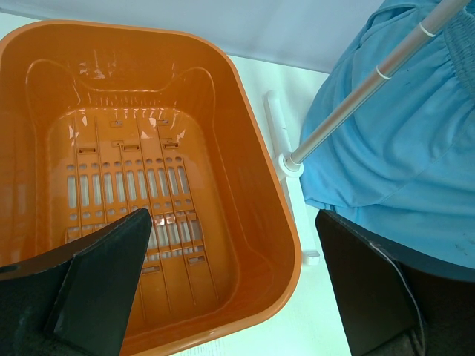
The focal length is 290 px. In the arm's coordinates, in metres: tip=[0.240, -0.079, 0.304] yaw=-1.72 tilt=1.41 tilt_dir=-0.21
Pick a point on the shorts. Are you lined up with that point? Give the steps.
Shorts: at (401, 126)
Where the gripper would land, going straight down: (169, 297)
Gap right in the image: about 0.290 m
Gap up in the image: about 0.228 m
Image right, in the arm's axes = (cos(yaw), sin(yaw)) = (cos(-1.72), sin(-1.72)) = (-0.149, -0.989)
Image up, in the arm's axes = (-sin(yaw), cos(yaw)) = (0.989, -0.149)
Move = gap right * image right + gap up * image up = 0.290 * (-0.149, -0.989) + 0.228 * (0.989, -0.149) = (0.182, -0.321) m
Target = tip + move = (0.240, -0.079) + (0.182, -0.321) = (0.422, -0.400) m
Length of the move = sqrt(0.182^2 + (-0.321)^2) = 0.369 m
Lined up (within 0.02 m)? 0.369 >= 0.02, so no
